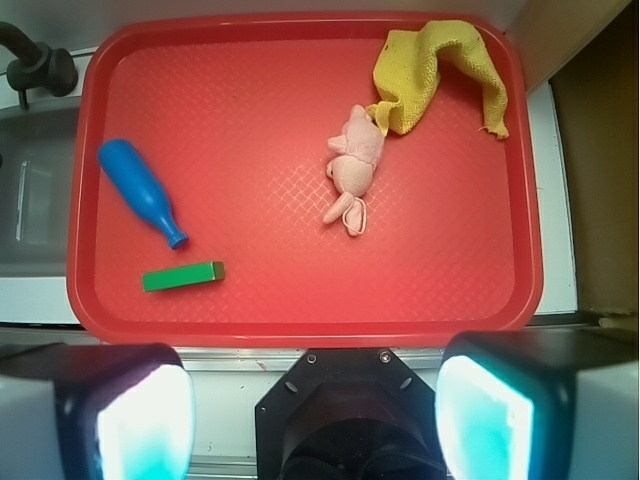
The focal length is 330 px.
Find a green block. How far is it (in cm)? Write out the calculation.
Location: (183, 277)
Endpoints: (143, 283), (224, 269)
Apparent span = sqrt((224 - 143)^2 + (283 - 269)^2) = 82 px
Actual span: about 7.1 cm
Distance = focal length * actual span / apparent span = 330 * 7.1 / 82 = 28.6 cm
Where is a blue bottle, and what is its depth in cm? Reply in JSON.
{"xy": [140, 190], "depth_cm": 28.9}
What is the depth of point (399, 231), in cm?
30.3
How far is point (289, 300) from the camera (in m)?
0.30
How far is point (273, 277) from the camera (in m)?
0.30
